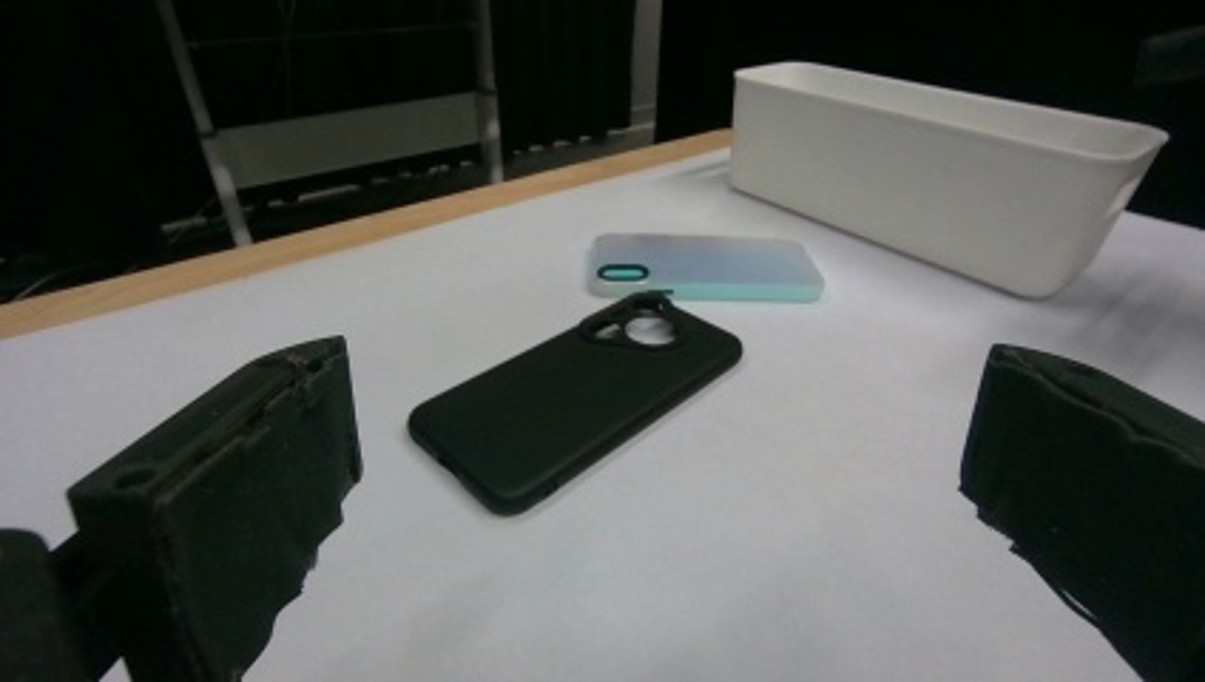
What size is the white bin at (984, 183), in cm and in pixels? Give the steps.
Actual size ~ 25.8 cm
Edge pixels: (735, 145), (1115, 216)
Apparent size = sqrt((1115 - 735)**2 + (216 - 145)**2) = 387 px
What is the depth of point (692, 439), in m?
0.275
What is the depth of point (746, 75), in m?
0.484
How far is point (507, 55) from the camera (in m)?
2.290
